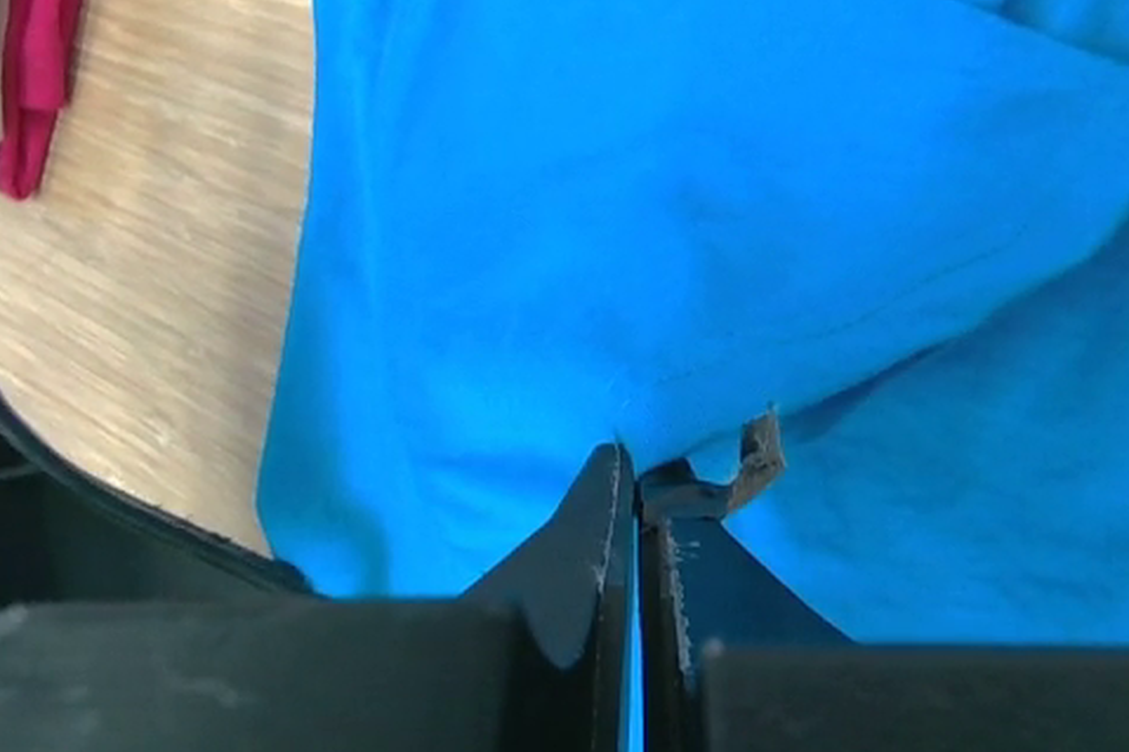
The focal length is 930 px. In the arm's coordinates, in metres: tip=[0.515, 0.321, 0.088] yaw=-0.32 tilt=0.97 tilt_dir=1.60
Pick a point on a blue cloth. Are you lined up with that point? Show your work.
Blue cloth: at (859, 111)
Going straight down, the gripper lands at: (765, 444)
Error right in the image ≈ 0.024 m
Error up in the image ≈ 0.069 m
Image right, in the arm's axes = (cos(yaw), sin(yaw)) = (cos(-0.32), sin(-0.32)) = (0.949, -0.315)
Image up, in the arm's axes = (-sin(yaw), cos(yaw)) = (0.315, 0.949)
Move = error right * image right + error up * image up = 0.024 * (0.949, -0.315) + 0.069 * (0.315, 0.949) = (0.045, 0.058) m
New position = tip + move = (0.515, 0.321) + (0.045, 0.058) = (0.560, 0.379) m
Length of the move = sqrt(0.045^2 + 0.058^2) = 0.073 m
Lined up (within 0.02 m)? 0.073 >= 0.02, so no
